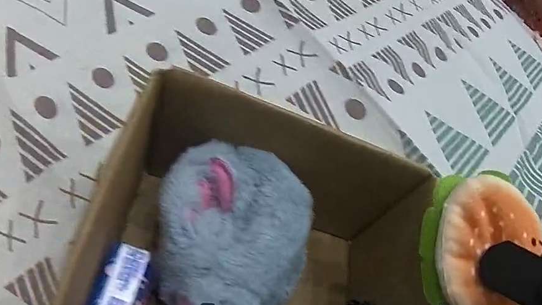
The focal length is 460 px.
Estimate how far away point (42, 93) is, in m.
0.262
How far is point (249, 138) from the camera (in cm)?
23.3
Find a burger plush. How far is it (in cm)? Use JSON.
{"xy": [473, 214], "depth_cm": 16.4}
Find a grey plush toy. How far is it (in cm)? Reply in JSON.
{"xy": [233, 208], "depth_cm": 21.5}
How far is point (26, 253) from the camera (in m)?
0.227
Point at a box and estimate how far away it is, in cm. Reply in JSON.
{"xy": [371, 195], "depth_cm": 25.6}
